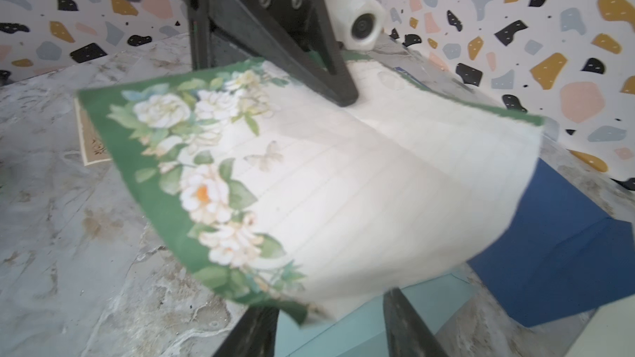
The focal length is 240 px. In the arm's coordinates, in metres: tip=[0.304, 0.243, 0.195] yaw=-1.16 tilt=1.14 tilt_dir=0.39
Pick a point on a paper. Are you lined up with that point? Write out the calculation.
Paper: pixel (310, 204)
Where the gripper would land if it went straight down: (324, 337)
Error right in the picture: about -0.010 m
Error up in the picture: about 0.020 m
Picture right, in the arm's axes = (cos(yaw), sin(yaw)) = (cos(-1.16), sin(-1.16)) = (0.399, -0.917)
Picture up, in the arm's axes = (-sin(yaw), cos(yaw)) = (0.917, 0.399)
Move = error right * picture right + error up * picture up = -0.010 * (0.399, -0.917) + 0.020 * (0.917, 0.399) = (0.014, 0.017) m
Target = tip + move = (0.304, 0.243) + (0.014, 0.017) = (0.318, 0.260) m
Length of the move = sqrt(0.014^2 + 0.017^2) = 0.022 m
Lined up (within 0.02 m)? 0.022 >= 0.02, so no
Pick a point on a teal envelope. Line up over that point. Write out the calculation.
Teal envelope: pixel (342, 347)
Where the gripper would land if it went straight down: (324, 337)
Error right in the picture: about 0.018 m
Error up in the picture: about -0.007 m
Picture right, in the arm's axes = (cos(yaw), sin(yaw)) = (cos(-1.16), sin(-1.16)) = (0.399, -0.917)
Picture up, in the arm's axes = (-sin(yaw), cos(yaw)) = (0.917, 0.399)
Move = error right * picture right + error up * picture up = 0.018 * (0.399, -0.917) + (-0.007) * (0.917, 0.399) = (0.001, -0.019) m
Target = tip + move = (0.304, 0.243) + (0.001, -0.019) = (0.305, 0.224) m
Length of the move = sqrt(0.001^2 + (-0.019)^2) = 0.019 m
Lined up before the move (within 0.02 m)? 0.019 < 0.02, so yes
